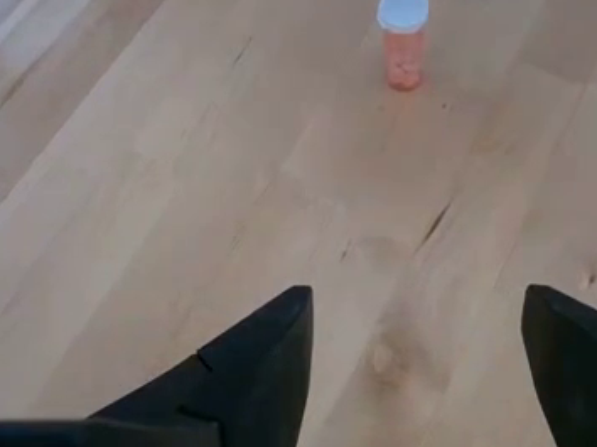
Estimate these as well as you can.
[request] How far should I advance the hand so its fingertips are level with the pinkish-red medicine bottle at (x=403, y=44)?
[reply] Roughly 21.5 cm.
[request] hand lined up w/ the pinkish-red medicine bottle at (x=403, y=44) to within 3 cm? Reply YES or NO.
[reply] NO.
